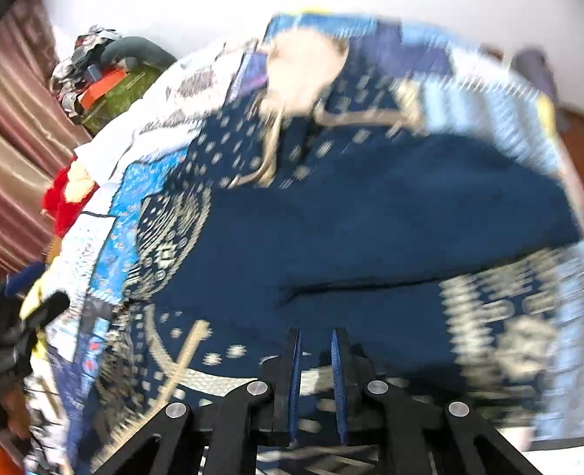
| sensor-to-spot at pixel column 339, row 180 distance | 21.1 centimeters |
| depth at the spot at pixel column 166, row 130 | 47.9 centimeters |
| closer to camera (the spot at pixel column 99, row 250 vs the spot at pixel column 148, row 83) | the spot at pixel column 99, row 250 |
| the spot at pixel column 203, row 362 ↔ the spot at pixel column 148, row 83 distance | 179.9 centimeters |
| the spot at pixel column 203, row 362 z distance from camera | 17.5 centimeters |
| Distance (the spot at pixel column 166, row 130, the spot at pixel column 315, row 219) | 44.5 centimeters |
| true distance the spot at pixel column 127, row 394 to the spot at pixel column 99, row 250 | 27.7 centimeters |
